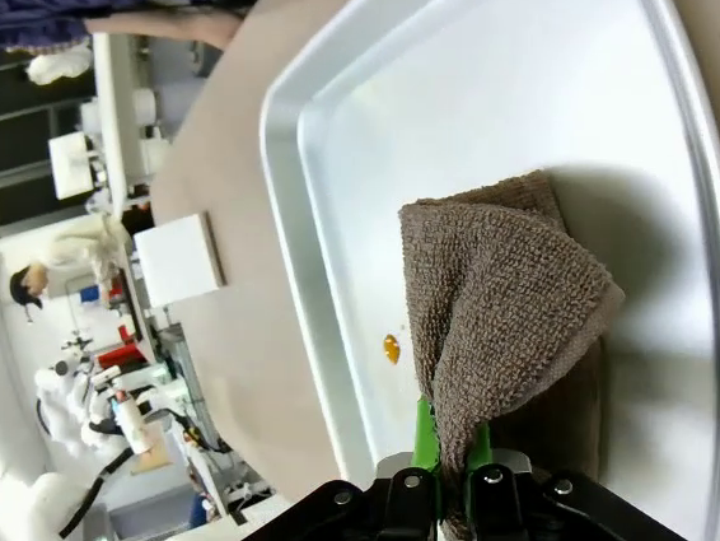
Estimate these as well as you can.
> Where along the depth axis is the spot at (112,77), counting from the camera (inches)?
60.9 in
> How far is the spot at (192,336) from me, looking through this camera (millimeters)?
927 mm
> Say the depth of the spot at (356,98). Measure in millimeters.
271 mm
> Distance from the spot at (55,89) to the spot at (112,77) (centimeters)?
463.2 cm
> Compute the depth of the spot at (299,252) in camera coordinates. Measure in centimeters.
34.3 cm
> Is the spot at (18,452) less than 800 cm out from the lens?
yes
